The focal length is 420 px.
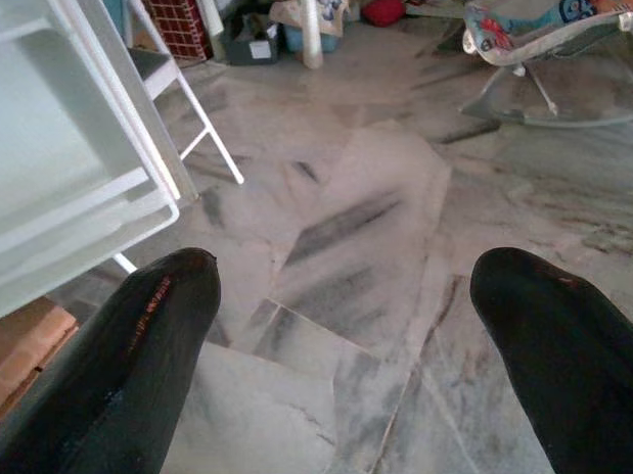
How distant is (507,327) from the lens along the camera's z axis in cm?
8.8

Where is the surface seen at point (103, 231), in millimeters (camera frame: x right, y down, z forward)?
(-329, -8, 642)

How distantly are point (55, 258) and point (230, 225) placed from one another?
0.481 metres

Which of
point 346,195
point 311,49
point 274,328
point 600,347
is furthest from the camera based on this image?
point 311,49

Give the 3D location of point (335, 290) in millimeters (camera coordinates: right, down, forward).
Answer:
(45, 121, 921)

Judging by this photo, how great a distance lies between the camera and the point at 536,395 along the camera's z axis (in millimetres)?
78

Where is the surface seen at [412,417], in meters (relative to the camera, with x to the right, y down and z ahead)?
(0.177, 0.332, 0.753)

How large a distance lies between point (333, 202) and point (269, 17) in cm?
86.9

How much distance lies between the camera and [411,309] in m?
0.875

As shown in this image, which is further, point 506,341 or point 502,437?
point 502,437

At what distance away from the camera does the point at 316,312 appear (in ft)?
2.939

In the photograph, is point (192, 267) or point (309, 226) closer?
point (192, 267)

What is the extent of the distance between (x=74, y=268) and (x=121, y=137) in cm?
21.7

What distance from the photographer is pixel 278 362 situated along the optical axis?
0.839 m

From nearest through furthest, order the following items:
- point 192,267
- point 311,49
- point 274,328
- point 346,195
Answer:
point 192,267
point 274,328
point 346,195
point 311,49

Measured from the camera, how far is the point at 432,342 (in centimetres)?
83.1

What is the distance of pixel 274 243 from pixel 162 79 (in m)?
0.438

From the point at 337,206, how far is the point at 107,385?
40.29 inches

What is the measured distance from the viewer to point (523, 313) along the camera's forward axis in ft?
0.268

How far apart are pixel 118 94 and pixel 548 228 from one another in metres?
0.915

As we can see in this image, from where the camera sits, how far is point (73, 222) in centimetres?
62.4

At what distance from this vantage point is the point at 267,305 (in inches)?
36.03

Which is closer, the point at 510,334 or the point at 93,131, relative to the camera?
the point at 510,334
